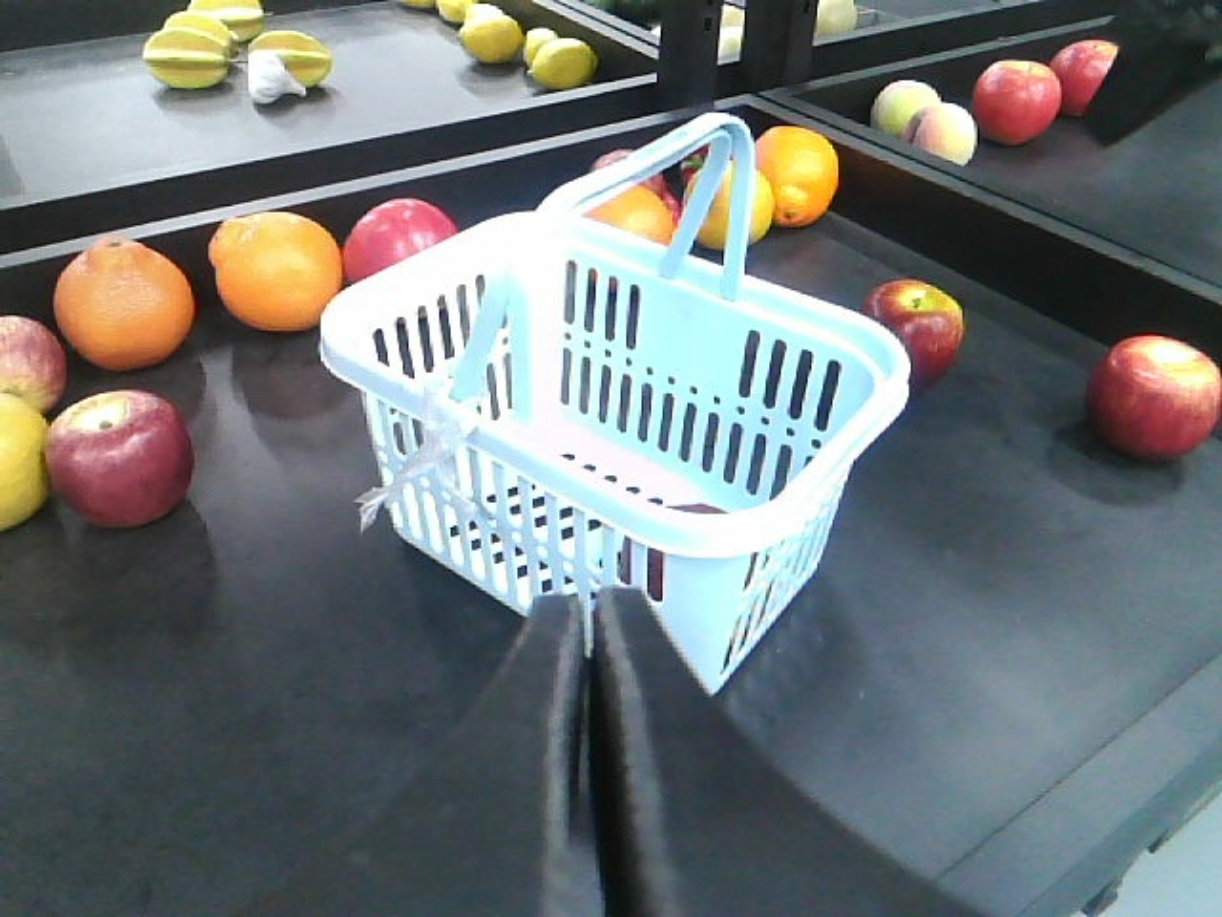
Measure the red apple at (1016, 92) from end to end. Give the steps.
True span ≈ 9.4 cm
Endpoints: (1016, 60), (1016, 144)
Span in pixels = 144 - 60 = 84 px
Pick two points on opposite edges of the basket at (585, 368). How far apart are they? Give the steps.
True span ≈ 28.8 cm
Endpoints: (484, 224), (766, 625)
Span in pixels = sqrt((766 - 484)^2 + (625 - 224)^2) = 490 px
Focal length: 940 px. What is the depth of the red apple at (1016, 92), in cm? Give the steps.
Distance from the camera = focal length * true span / span in pixels = 940 * 9.4 / 84 = 105.2 cm
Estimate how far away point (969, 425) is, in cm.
67.9
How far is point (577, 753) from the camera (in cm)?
8.5
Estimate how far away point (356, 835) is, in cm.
6.7
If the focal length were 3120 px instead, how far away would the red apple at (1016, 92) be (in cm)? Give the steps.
Distance from the camera = focal length * true span / span in pixels = 3120 * 9.4 / 84 = 349.1 cm
